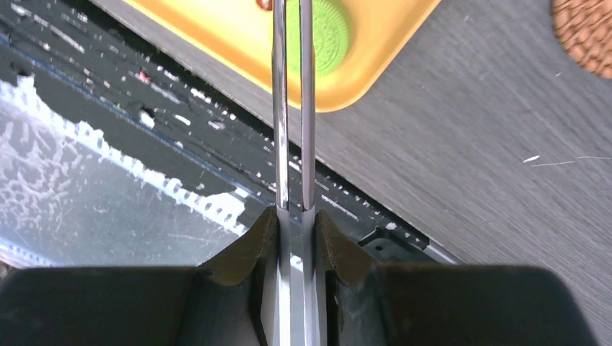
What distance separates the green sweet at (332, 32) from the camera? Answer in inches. 6.3
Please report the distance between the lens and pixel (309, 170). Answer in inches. 4.6
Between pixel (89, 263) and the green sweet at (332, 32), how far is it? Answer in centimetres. 49.4
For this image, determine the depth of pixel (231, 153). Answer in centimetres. 24.9
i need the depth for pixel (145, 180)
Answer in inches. 11.7
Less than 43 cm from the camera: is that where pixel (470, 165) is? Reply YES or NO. YES
